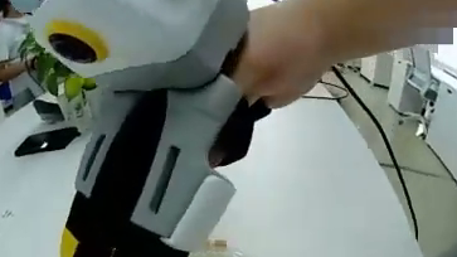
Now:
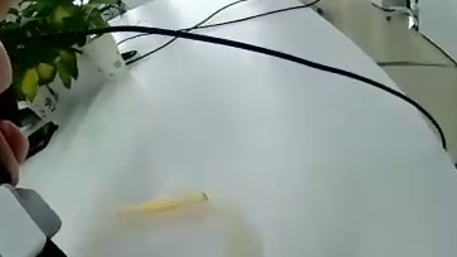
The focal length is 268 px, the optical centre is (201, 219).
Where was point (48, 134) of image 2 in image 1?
[70, 137]
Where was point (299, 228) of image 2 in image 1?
out of view
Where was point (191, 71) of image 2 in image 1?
hidden
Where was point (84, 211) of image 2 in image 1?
hidden
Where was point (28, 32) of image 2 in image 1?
hidden
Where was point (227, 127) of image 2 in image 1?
[248, 190]
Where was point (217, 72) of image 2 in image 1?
hidden
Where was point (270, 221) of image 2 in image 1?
out of view
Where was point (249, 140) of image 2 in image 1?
[265, 206]
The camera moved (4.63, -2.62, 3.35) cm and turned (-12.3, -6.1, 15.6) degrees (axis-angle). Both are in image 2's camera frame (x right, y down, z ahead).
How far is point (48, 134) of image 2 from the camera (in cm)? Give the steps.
Match in image 1: (70, 137)
Lens distortion: too large to triangulate
Depth by eye ≈ 48.3 cm
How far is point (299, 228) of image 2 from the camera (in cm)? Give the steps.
Match in image 1: out of view, so can't triangulate
Depth by eye ≈ 20.4 cm
